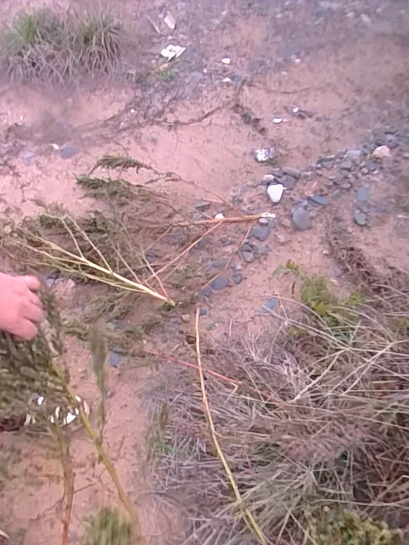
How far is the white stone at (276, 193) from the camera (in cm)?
120.3
